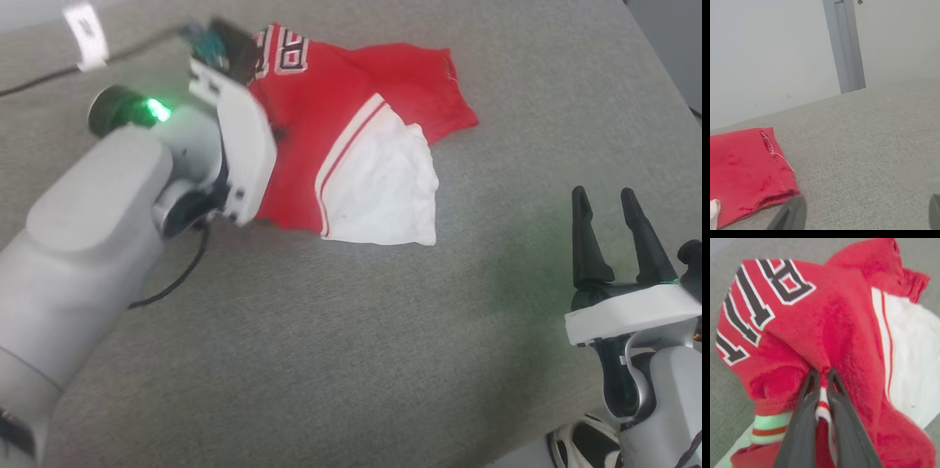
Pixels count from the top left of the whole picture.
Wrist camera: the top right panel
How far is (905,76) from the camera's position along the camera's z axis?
66.4 centimetres

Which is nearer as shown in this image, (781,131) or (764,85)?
(781,131)

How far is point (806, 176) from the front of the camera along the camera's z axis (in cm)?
26.5

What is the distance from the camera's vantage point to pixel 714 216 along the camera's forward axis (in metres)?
0.22

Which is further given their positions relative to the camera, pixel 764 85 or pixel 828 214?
pixel 764 85

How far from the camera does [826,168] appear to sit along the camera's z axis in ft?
0.89

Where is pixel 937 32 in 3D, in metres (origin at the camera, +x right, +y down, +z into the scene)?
(0.238, -0.173, 0.640)

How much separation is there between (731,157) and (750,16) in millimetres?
353

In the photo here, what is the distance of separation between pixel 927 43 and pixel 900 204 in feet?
1.67

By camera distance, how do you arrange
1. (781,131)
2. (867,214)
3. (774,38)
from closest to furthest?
(867,214)
(781,131)
(774,38)

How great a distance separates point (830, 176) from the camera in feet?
0.85

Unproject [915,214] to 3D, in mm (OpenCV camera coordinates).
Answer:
(64, 70, 204)

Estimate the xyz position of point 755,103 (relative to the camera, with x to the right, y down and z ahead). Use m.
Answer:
(-0.135, -0.020, 0.621)

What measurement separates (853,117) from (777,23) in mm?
301

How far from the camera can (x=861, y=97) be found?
39.4cm

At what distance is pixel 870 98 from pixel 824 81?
0.27 m

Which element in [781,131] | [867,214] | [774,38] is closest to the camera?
[867,214]

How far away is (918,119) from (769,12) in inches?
14.20

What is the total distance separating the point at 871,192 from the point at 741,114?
0.44 m

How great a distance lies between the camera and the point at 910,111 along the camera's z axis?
337 mm

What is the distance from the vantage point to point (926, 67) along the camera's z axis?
2.201 ft

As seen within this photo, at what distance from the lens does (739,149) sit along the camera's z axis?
0.28 meters
